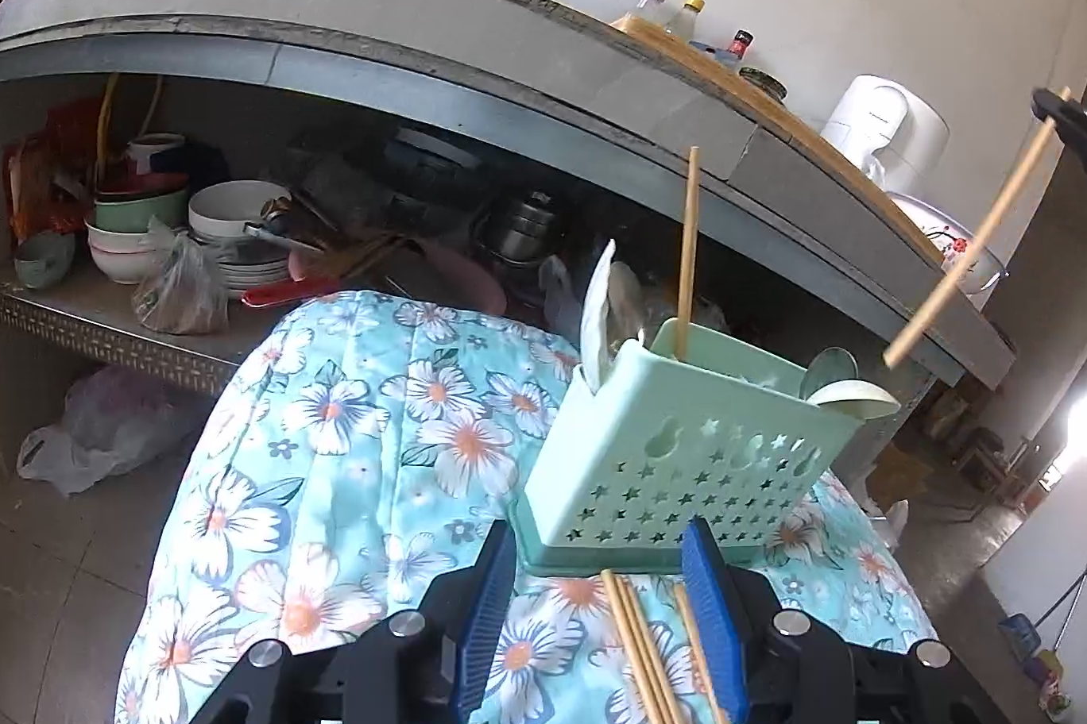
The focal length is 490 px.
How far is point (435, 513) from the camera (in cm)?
25.1
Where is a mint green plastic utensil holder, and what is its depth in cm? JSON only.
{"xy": [714, 436], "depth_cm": 24.2}
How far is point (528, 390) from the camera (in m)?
0.381
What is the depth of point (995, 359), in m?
0.561
